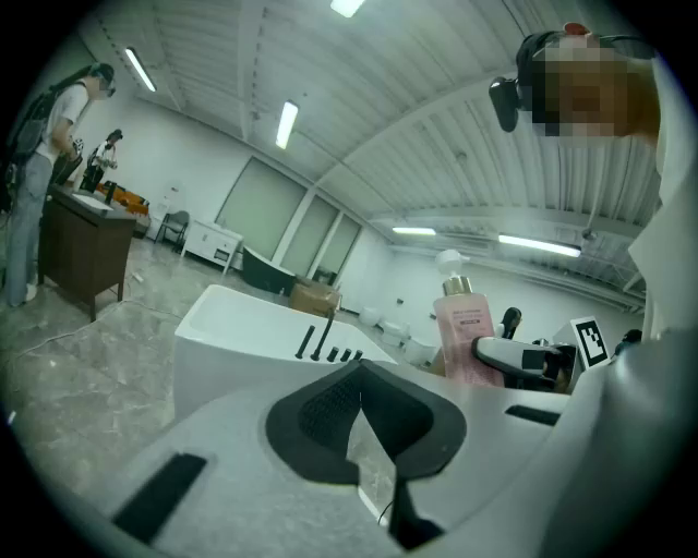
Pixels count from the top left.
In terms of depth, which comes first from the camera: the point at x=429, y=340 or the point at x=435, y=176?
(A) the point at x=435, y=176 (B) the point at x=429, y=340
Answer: (A) the point at x=435, y=176
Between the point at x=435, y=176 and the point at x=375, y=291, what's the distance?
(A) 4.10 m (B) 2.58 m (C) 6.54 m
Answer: (A) 4.10 m
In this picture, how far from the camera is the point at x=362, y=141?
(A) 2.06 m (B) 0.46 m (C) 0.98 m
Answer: (A) 2.06 m
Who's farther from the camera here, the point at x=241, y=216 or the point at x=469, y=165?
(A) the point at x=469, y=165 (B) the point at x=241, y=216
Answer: (B) the point at x=241, y=216
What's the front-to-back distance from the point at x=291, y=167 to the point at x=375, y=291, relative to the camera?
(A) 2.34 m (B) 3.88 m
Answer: (A) 2.34 m
